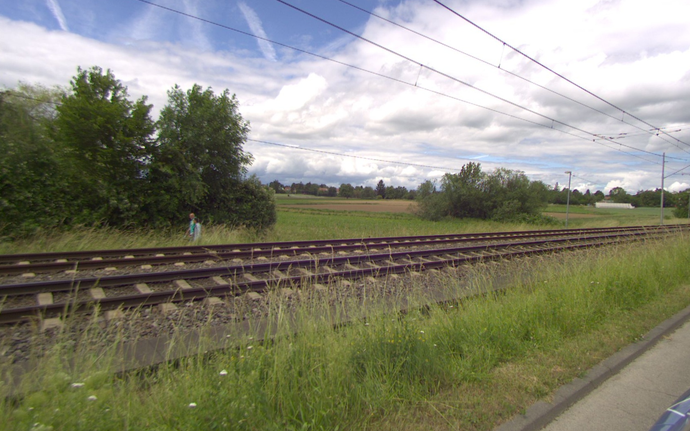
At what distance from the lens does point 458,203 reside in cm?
6780

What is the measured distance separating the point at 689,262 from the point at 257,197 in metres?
18.4

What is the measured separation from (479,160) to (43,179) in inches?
2477

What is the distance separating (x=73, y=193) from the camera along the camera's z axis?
16937 millimetres

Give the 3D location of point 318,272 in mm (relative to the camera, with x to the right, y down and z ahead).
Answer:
(-563, 1188, 8852)

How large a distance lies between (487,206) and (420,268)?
61.0 meters

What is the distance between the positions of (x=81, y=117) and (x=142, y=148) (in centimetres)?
253

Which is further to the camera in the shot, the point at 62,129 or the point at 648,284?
the point at 62,129

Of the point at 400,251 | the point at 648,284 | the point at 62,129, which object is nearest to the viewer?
the point at 648,284

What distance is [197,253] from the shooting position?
427 inches

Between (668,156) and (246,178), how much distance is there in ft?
169

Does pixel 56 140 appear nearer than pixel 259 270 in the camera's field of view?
No

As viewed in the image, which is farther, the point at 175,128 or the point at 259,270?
the point at 175,128

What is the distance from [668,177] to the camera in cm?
4813

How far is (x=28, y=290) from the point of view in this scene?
6145 mm

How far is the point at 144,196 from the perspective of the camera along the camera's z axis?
18.3m

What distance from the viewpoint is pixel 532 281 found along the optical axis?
898cm

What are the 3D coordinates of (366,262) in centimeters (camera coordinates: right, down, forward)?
(54, 113, 1019)

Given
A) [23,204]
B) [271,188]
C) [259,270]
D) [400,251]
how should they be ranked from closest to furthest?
[259,270] < [400,251] < [23,204] < [271,188]

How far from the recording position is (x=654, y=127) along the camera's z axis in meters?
22.9

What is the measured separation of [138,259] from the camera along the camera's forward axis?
8718mm

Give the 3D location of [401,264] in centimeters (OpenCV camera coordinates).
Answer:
(126, 105, 902)

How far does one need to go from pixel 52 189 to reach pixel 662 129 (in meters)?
30.4
